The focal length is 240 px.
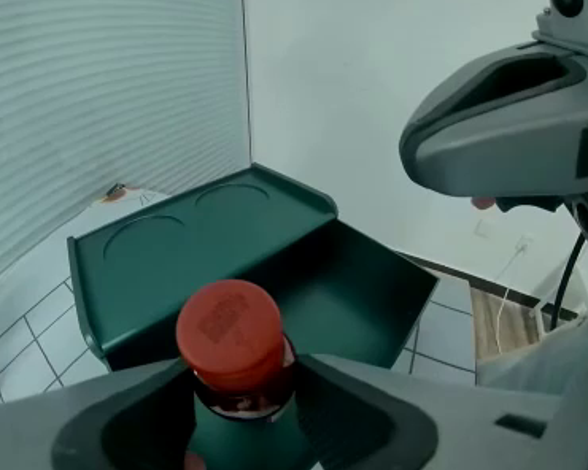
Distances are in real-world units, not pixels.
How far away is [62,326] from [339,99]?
965 mm

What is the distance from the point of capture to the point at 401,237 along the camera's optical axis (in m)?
1.09

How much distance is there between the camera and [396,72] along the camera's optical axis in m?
0.72

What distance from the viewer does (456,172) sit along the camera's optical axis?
0.08 meters

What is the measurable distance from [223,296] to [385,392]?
0.06 m

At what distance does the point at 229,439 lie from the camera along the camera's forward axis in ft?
0.44

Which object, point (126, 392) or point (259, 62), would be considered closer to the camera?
point (126, 392)

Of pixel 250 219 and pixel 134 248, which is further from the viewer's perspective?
pixel 250 219

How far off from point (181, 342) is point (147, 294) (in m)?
0.11

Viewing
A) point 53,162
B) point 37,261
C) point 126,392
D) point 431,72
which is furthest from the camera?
point 431,72

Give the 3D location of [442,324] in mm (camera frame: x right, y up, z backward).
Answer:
(159, -91, -232)

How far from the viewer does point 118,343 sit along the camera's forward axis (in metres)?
0.12

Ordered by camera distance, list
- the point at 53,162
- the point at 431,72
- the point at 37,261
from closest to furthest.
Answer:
1. the point at 37,261
2. the point at 53,162
3. the point at 431,72

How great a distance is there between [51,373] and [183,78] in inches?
27.16

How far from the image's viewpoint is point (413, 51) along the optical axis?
66.6 cm

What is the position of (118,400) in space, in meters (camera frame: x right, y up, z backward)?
(-0.050, -0.050, -0.050)

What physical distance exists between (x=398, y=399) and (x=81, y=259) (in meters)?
0.25

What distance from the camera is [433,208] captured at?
38.24 inches

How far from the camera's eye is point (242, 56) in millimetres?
747

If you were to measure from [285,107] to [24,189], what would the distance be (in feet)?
2.80

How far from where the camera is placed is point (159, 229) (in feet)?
0.70

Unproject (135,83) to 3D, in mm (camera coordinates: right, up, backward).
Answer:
(-332, 344, -405)

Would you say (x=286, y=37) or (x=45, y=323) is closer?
(x=45, y=323)
